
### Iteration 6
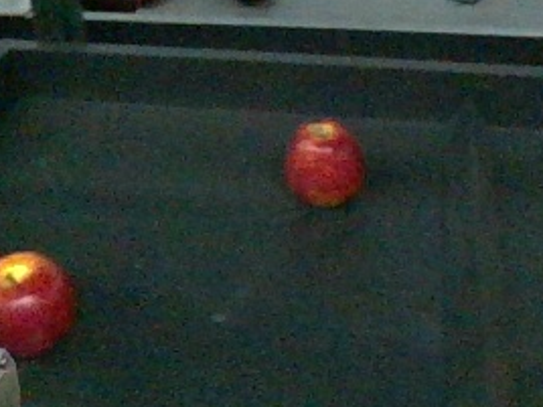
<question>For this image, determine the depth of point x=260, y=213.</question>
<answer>about 822 millimeters</answer>
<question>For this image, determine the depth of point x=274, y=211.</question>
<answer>about 826 millimeters</answer>
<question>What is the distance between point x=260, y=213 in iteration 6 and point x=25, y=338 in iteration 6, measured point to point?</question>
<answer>about 277 millimeters</answer>

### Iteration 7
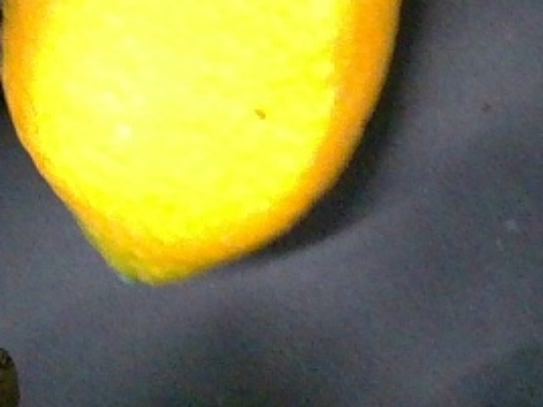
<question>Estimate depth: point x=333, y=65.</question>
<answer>about 100 millimeters</answer>
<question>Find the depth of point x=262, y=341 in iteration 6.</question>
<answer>about 677 millimeters</answer>
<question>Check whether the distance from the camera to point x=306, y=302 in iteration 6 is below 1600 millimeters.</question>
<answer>yes</answer>
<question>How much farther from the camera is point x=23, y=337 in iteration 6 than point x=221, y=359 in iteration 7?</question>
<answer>488 millimeters</answer>
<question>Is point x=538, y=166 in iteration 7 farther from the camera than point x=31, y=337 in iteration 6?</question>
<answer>no</answer>
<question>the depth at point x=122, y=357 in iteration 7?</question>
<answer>about 150 millimeters</answer>
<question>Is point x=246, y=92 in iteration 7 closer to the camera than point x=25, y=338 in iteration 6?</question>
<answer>yes</answer>
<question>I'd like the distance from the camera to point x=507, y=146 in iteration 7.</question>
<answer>about 141 millimeters</answer>
